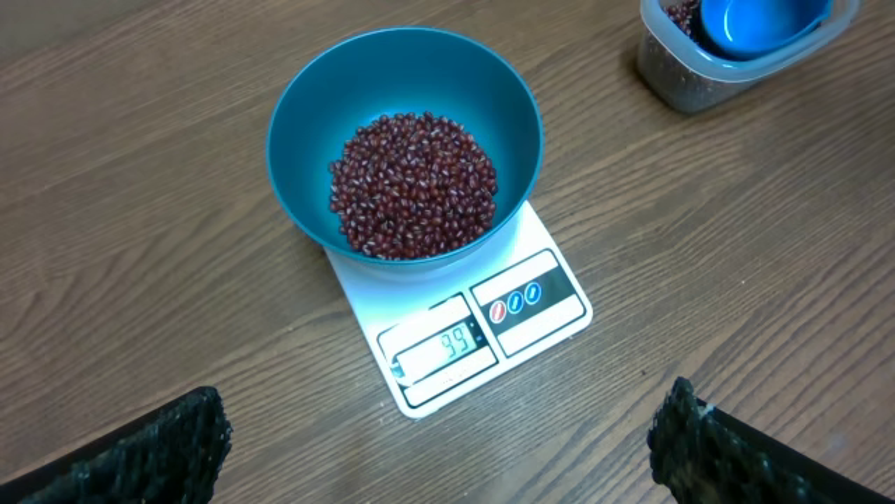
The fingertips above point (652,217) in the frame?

no

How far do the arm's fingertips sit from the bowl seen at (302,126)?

approximately 26.2 centimeters

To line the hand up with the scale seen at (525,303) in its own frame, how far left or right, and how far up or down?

5.5 centimeters right / 10.4 centimeters down

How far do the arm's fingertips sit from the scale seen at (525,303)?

approximately 23.8 centimeters

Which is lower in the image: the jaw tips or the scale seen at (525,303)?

the jaw tips

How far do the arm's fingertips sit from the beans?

approximately 24.2 centimeters

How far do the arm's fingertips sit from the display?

approximately 22.3 centimeters

